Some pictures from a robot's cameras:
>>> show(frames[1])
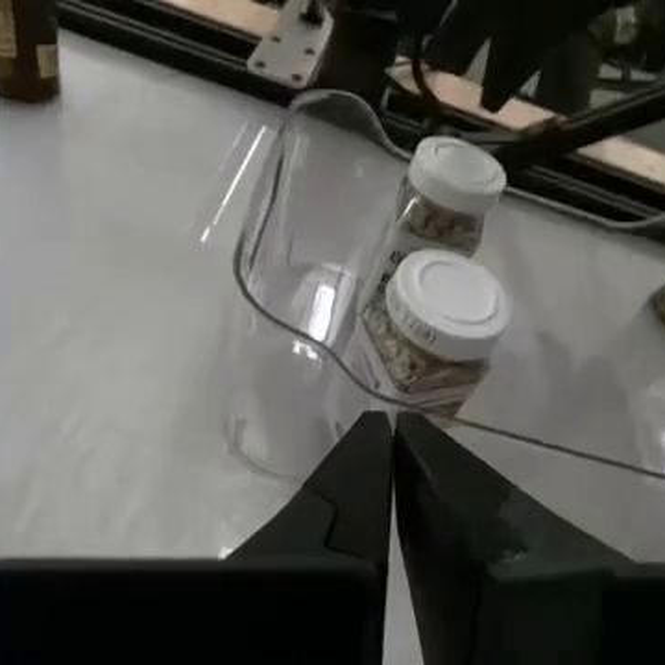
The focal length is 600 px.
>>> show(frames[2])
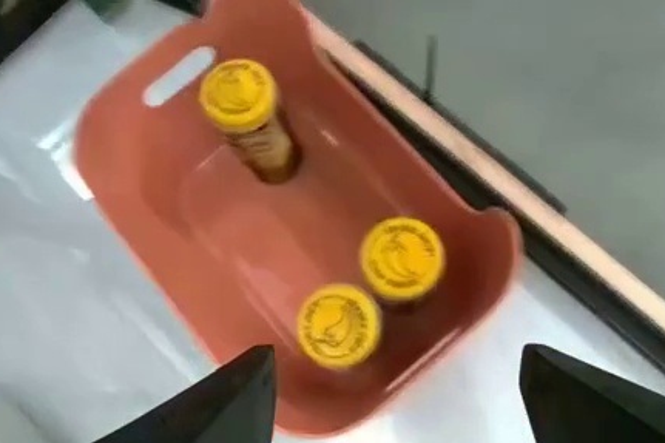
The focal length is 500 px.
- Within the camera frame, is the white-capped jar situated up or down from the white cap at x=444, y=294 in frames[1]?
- up
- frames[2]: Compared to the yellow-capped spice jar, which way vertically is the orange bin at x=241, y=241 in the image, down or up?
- down
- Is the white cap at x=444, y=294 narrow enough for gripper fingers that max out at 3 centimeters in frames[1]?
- no
